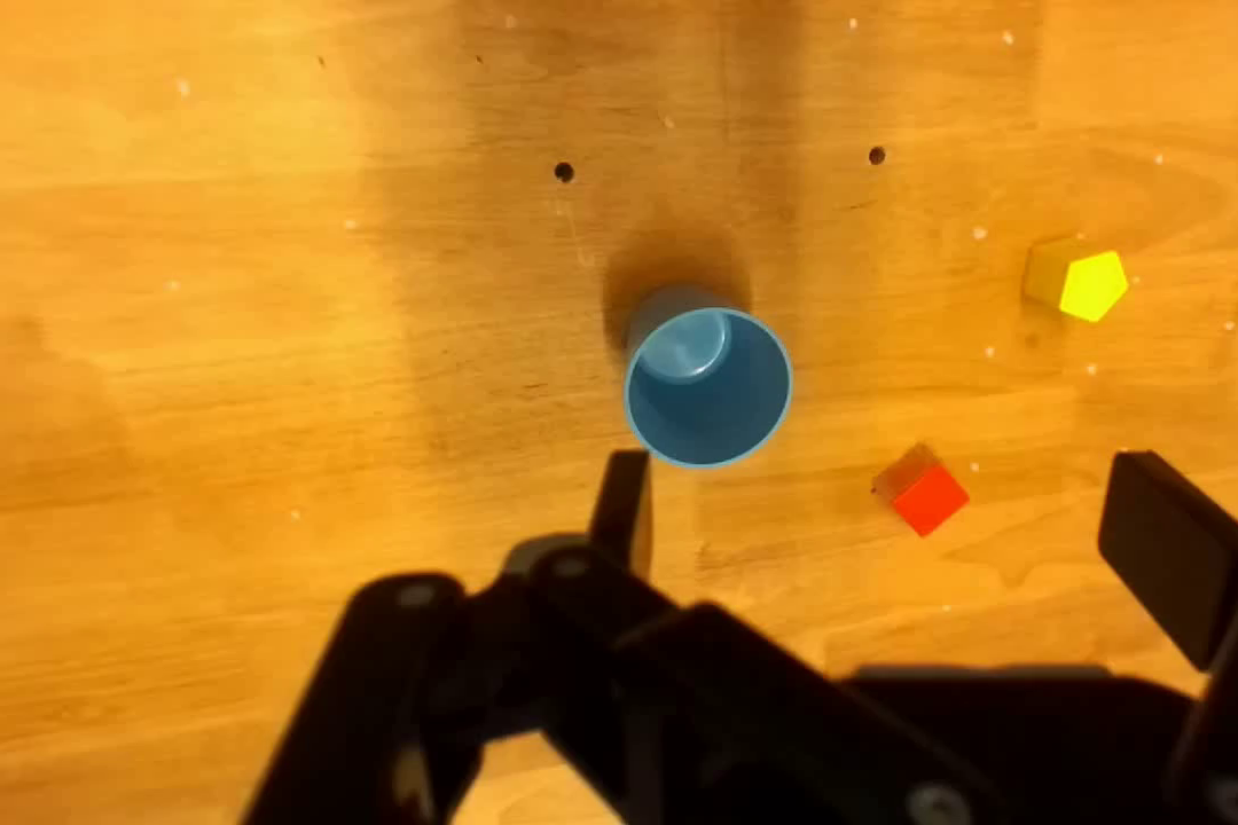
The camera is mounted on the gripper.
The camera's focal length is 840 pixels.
### What distance separates the block seen at (1075, 270) from the camera in centimeters?
46.9 cm

### is the block seen at (1075, 270) thinner than 8 cm across
Reply YES or NO.
YES

### Estimate the distance between the camera and the cup seen at (708, 374). (Unit: centimeters)
48.0 cm

